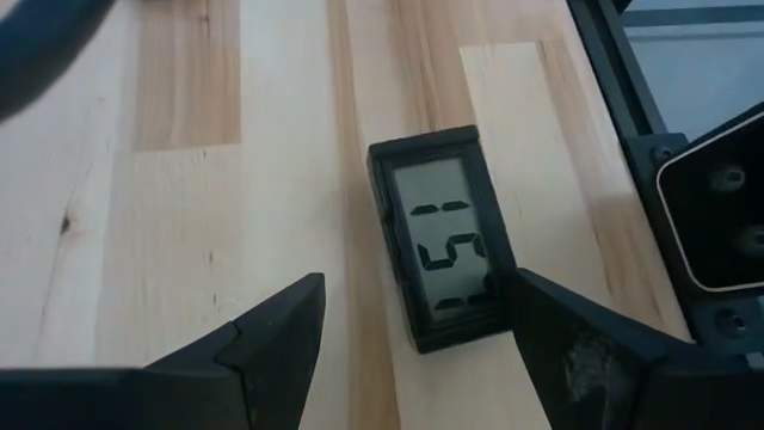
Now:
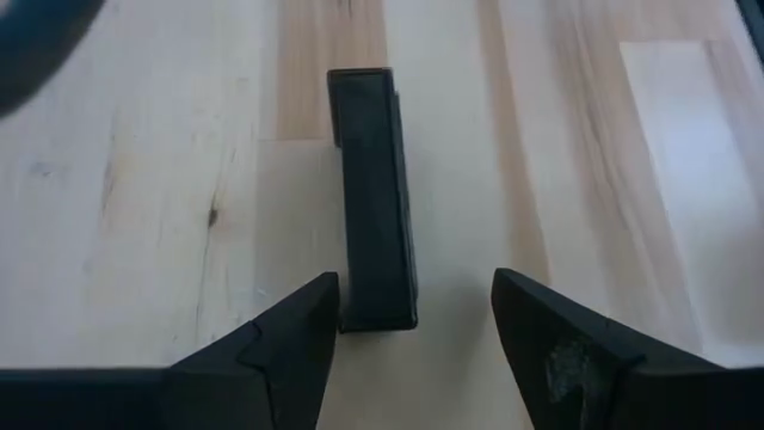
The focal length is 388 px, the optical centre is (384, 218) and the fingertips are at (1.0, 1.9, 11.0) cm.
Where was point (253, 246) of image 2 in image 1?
[102, 251]
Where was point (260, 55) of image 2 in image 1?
[121, 75]
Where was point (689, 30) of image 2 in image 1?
[524, 31]
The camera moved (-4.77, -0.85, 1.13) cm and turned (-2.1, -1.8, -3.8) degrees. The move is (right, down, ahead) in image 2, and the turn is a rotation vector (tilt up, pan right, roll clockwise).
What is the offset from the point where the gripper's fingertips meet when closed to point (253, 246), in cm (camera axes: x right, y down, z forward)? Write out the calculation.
In image 1: (102, 251)
Lens distortion: small
Corrected for the turn = (102, 251) rotated by (2.1, 1.8, 3.8) degrees = (120, 218)
Parallax in x = 120 - 253 = -133 px
Pixels from centre = 120 - 384 = -264 px
Depth = (focal length * move right - pixels from centre * move ahead) / parallax = (388 * (-4.77) - (-264) * 1.13) / (-133) = (-1850.76 - (-298.32)) / (-133) = -1552.44 / (-133) = 11.7 cm
Right of the camera = (x - centre x) * depth / focal length = (253 - 384) * 11.7 / 388 = -4.0 cm
Down from the camera = (y - centre y) * depth / focal length = (246 - 218) * 11.7 / 388 = 0.8 cm
From the fingertips = (right, down, depth) - fingertips = (-4.0, 0.8, 11.7) - (1.0, 1.9, 11.0) = (-5.0, -1.1, 0.7) cm
Between the fingers? maybe
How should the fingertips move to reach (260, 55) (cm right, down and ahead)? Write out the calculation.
In image 1: (121, 75)
Lens distortion: small
Corrected for the turn = (121, 75) rotated by (2.1, 1.8, 3.8) degrees = (145, 45)
Parallax in x = 145 - 260 = -115 px
Pixels from centre = 145 - 384 = -239 px
Depth = (focal length * move right - pixels from centre * move ahead) / parallax = (388 * (-4.77) - (-239) * 1.13) / (-115) = (-1850.76 - (-270.07)) / (-115) = -1580.69 / (-115) = 13.7 cm
Right of the camera = (x - centre x) * depth / focal length = (260 - 384) * 13.7 / 388 = -4.4 cm
Down from the camera = (y - centre y) * depth / focal length = (55 - 218) * 13.7 / 388 = -5.8 cm
From the fingertips = (right, down, depth) - fingertips = (-4.4, -5.8, 13.7) - (1.0, 1.9, 11.0) = (-5.4, -7.7, 2.7) cm
Between the fingers? no
